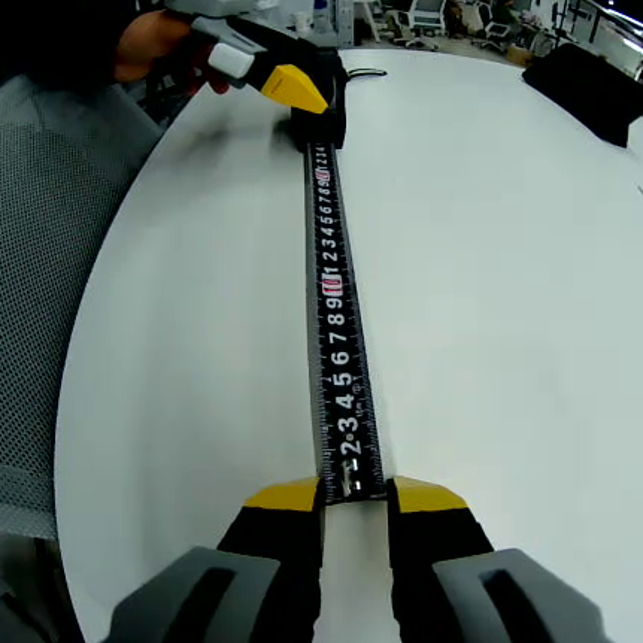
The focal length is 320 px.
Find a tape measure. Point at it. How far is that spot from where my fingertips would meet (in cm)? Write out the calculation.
Where the fingertips would meet: at (354, 474), depth ≈ 12.5 cm
Tape measure: at (342, 400), depth ≈ 13.2 cm
Forward = object depth - fingertip depth = 13.2 - 12.5 = 0.7 cm
Right of the fingertips ≈ -0.5 cm
Down from the fingertips ≈ -3.2 cm
Distance = √(forward² + right² + down²) = √(0.7² + (-0.5)² + (-3.2)²) = 3.3 cm
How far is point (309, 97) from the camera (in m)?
0.179
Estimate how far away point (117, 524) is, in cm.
11.3
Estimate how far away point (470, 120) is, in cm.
27.1
